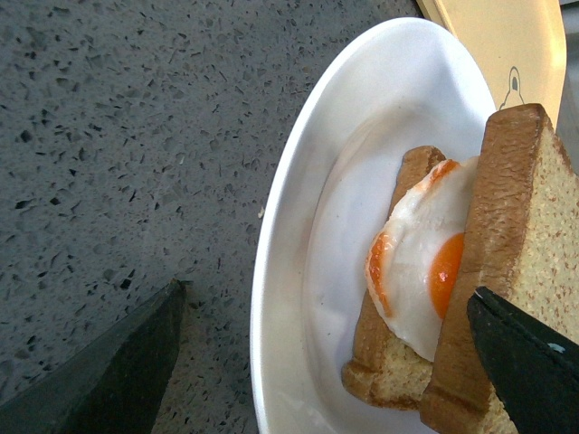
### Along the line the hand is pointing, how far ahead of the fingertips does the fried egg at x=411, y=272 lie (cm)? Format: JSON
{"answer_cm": 3.3}

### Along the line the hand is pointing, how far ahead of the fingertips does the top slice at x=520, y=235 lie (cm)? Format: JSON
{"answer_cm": 2.0}

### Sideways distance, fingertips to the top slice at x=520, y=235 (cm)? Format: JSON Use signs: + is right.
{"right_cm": 6.5}

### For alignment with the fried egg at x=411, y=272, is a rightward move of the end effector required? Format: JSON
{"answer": true}

